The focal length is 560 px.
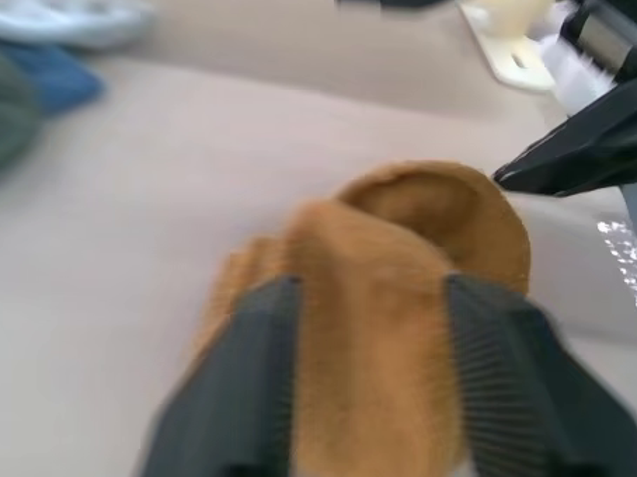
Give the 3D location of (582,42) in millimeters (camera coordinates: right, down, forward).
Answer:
(83, -61, 173)

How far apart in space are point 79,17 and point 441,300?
0.252 meters

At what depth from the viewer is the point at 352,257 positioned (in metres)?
0.150

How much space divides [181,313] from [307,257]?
0.054m

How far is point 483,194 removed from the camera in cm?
15.9

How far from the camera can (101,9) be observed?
0.304 metres

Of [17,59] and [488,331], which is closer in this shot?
[488,331]

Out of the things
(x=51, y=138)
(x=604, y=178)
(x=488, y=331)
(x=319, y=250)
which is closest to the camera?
(x=488, y=331)

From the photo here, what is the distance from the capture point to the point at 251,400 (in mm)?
63

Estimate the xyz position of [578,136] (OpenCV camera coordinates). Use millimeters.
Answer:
(57, -22, 122)

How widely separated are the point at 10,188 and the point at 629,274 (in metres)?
0.263

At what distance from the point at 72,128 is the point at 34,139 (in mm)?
19

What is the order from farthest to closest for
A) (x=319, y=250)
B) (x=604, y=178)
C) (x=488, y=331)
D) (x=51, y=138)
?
(x=51, y=138) > (x=319, y=250) > (x=604, y=178) > (x=488, y=331)

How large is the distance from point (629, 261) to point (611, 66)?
120 mm

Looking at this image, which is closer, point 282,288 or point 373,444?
point 282,288

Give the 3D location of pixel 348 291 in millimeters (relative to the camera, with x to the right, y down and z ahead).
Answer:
(8, 14, 149)

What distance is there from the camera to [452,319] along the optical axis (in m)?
0.091

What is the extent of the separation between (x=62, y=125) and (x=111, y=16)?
82 mm

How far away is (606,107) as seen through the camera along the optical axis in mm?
123

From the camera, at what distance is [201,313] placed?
18.4 cm

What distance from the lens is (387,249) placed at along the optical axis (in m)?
0.149

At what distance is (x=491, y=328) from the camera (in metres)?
0.077
